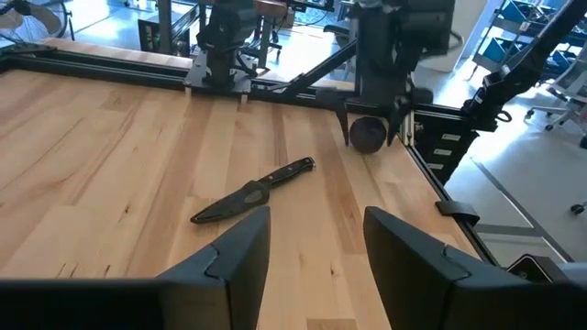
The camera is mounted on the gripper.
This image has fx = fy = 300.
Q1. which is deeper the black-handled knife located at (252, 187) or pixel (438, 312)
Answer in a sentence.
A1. The black-handled knife located at (252, 187), it's more distant.

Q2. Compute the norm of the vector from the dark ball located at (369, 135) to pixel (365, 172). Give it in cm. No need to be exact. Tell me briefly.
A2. approx 7 centimetres

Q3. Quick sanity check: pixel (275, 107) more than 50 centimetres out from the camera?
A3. Yes

